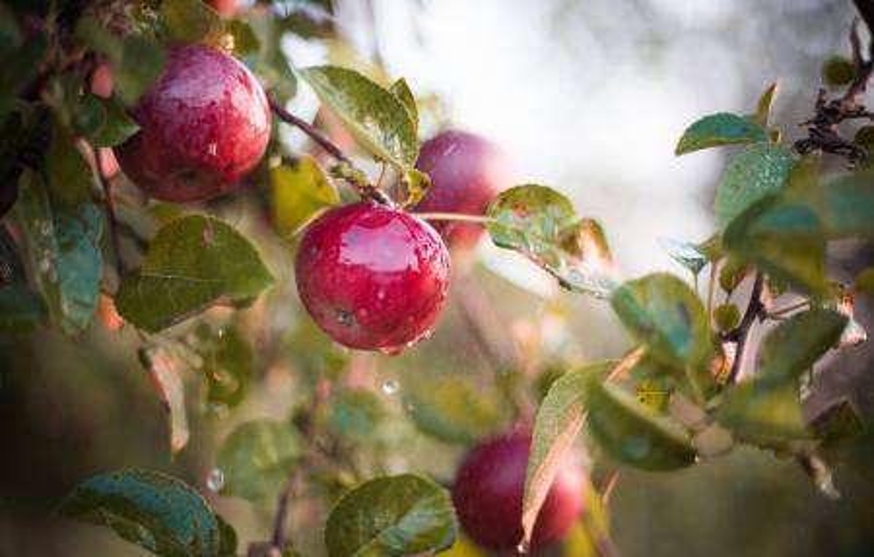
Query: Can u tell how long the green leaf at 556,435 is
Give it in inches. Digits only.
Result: 2.9
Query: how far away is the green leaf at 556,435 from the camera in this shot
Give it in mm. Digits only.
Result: 579
